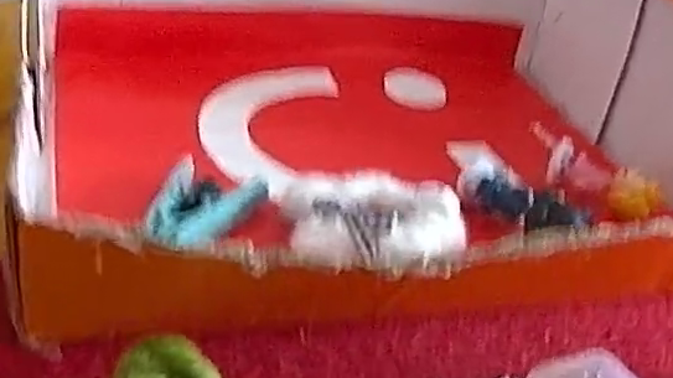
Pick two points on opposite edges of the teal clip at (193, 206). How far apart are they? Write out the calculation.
Physical span ≈ 2.9 cm
Endpoints: (157, 195), (242, 221)
Span in pixels = sqrt((242 - 157)^2 + (221 - 195)^2) = 89 px
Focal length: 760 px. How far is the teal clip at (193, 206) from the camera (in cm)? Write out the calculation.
Depth = focal length * physical span / span in pixels = 760 * 2.9 / 89 = 24.8 cm
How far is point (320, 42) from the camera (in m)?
0.380
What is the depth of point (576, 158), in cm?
29.7
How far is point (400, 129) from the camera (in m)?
0.339
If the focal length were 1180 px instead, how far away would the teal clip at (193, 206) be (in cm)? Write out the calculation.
Depth = focal length * physical span / span in pixels = 1180 * 2.9 / 89 = 38.4 cm
